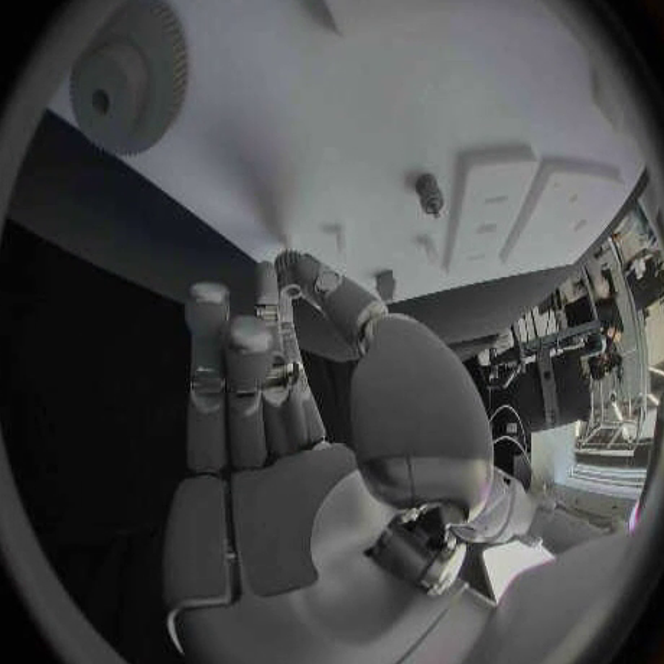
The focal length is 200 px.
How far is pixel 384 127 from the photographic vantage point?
0.234 feet

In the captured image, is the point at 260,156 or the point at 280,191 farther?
the point at 280,191

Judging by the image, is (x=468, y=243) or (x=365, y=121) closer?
(x=365, y=121)

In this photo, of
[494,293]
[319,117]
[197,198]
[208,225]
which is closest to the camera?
[319,117]

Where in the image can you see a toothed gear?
(126, 80)

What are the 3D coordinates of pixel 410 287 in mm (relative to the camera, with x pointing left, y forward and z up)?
(-95, 222, 43)

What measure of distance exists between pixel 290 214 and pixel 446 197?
10.4cm

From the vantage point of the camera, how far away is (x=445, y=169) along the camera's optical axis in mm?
88

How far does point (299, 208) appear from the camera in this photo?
11.4 cm

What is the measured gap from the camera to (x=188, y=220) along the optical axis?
0.105 metres

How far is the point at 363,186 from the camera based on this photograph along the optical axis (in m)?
0.103

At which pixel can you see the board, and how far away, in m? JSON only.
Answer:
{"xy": [351, 120], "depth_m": 0.069}

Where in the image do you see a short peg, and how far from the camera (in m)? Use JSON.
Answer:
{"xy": [429, 195], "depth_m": 0.092}

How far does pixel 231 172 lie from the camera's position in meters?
0.083

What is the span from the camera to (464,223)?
0.114 m

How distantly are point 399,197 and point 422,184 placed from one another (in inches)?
0.67

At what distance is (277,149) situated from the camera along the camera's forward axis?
7.8cm

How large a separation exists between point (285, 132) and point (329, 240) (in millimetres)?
77

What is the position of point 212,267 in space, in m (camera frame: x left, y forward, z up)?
(0.111, 0.158, 0.048)

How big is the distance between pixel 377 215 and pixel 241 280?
5.55 inches
